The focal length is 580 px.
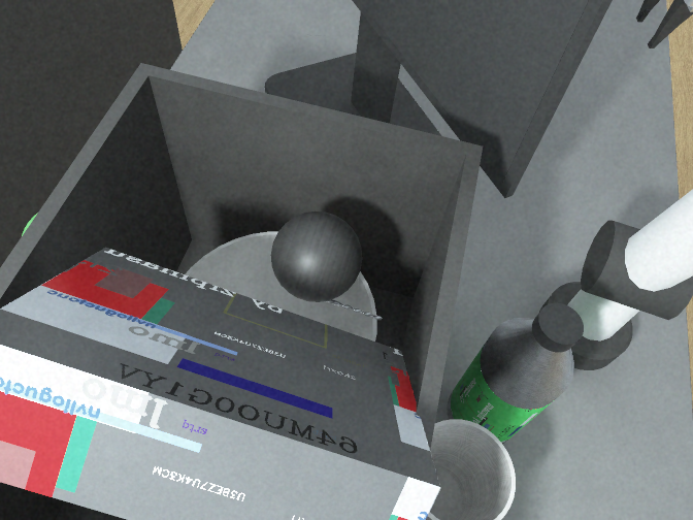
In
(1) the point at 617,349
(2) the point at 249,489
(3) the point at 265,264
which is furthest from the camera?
(1) the point at 617,349

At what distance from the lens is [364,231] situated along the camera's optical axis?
0.523 metres

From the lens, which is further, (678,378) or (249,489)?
(678,378)

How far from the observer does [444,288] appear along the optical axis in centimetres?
35.3

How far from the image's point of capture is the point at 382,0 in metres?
0.556

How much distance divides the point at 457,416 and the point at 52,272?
342mm

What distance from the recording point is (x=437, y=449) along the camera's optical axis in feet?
1.549

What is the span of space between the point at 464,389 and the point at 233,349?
0.810 ft

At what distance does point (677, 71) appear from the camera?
7.234 feet

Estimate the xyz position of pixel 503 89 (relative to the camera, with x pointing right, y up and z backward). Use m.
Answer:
(0.119, 0.129, -0.438)

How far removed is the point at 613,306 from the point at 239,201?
343 millimetres

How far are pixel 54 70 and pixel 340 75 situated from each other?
0.551m

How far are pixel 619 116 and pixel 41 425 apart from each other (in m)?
0.767

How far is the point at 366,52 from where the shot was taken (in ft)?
2.119

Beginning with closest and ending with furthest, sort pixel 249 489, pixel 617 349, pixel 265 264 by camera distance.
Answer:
1. pixel 249 489
2. pixel 265 264
3. pixel 617 349

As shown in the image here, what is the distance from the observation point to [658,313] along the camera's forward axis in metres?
0.476

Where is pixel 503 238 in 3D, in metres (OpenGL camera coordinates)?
(0.176, 0.024, -0.651)

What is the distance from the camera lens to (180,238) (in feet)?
1.905

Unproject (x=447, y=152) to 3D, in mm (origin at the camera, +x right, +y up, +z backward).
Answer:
(72, 77, -417)

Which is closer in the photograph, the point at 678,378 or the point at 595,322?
the point at 595,322

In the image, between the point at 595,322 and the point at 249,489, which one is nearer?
the point at 249,489

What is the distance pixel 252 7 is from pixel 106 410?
72.7cm

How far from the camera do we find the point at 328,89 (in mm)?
741
